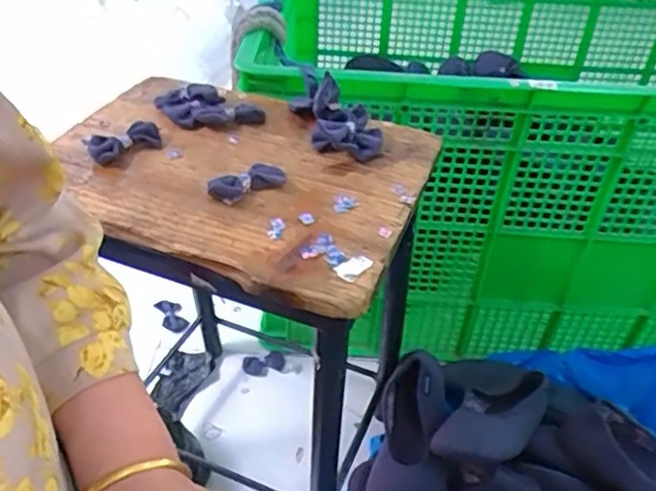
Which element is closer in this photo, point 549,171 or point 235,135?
point 235,135

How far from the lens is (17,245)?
34.3 centimetres

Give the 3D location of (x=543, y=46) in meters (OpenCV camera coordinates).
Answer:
(0.513, -0.474, 1.451)

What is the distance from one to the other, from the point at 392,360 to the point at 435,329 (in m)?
0.170

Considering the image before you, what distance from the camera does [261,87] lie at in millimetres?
762

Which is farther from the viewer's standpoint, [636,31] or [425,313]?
[636,31]

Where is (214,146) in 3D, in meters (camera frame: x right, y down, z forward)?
(-0.121, -0.106, 0.651)

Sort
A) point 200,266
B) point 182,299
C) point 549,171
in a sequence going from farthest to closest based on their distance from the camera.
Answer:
point 182,299
point 549,171
point 200,266

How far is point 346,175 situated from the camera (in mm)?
613

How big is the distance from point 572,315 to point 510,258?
0.173m

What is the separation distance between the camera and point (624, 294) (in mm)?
981

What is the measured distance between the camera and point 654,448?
77.0cm

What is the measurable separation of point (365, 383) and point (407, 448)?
21.1 centimetres

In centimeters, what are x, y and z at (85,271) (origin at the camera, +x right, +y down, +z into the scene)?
(-14.5, 1.6, 36.4)

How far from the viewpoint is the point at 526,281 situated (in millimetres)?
969

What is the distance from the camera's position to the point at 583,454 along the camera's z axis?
80.3 centimetres

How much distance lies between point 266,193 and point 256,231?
0.188 ft

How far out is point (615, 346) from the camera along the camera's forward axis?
3.457 ft

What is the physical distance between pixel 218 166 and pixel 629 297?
28.39 inches

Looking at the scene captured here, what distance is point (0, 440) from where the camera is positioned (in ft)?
0.679

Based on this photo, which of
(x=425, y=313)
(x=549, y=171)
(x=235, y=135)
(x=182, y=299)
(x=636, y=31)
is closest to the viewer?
(x=235, y=135)

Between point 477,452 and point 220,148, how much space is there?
476 millimetres
